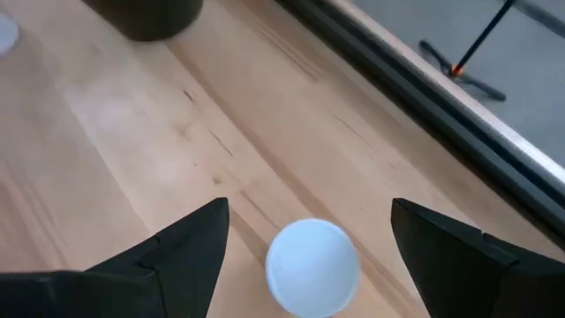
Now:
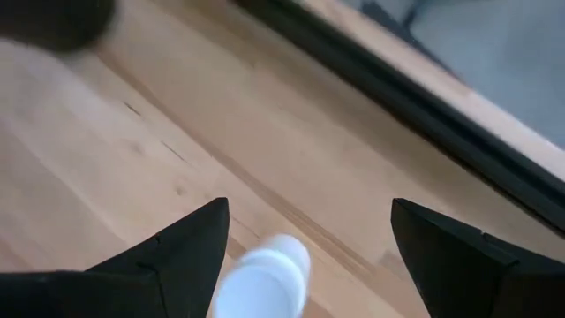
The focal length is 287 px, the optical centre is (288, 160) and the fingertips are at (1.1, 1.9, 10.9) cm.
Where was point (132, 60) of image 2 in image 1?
[199, 53]
